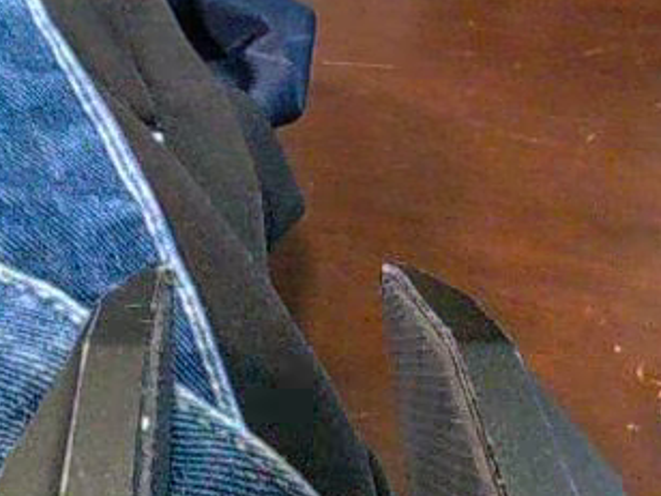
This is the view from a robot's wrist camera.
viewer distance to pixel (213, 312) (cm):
14.9
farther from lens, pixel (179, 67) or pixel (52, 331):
pixel (179, 67)
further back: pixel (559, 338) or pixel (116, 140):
pixel (559, 338)
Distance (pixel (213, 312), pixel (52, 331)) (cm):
3.8
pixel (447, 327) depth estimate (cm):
9.5
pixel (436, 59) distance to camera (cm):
45.0
